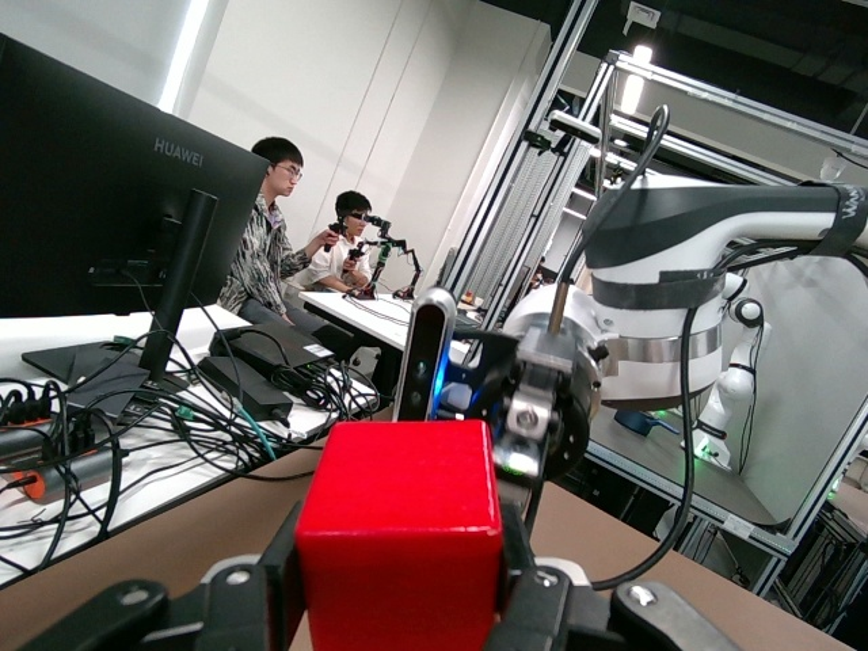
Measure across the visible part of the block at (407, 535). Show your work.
Physical size ≈ 4.8 cm
Edges: (295, 538), (502, 534)
Size in pixels = √((502 − 295)² + (538 − 534)²) = 207 px
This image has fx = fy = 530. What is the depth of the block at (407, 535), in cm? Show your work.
Distance = focal length × physical size / size in pixels = 530 × 4.8 / 207 = 12.3 cm
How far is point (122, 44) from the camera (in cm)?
211.7
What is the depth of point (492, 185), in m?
1.223
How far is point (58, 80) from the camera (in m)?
0.589
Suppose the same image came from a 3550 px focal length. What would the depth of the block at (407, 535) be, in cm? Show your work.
Distance = focal length × physical size / size in pixels = 3550 × 4.8 / 207 = 82.3 cm
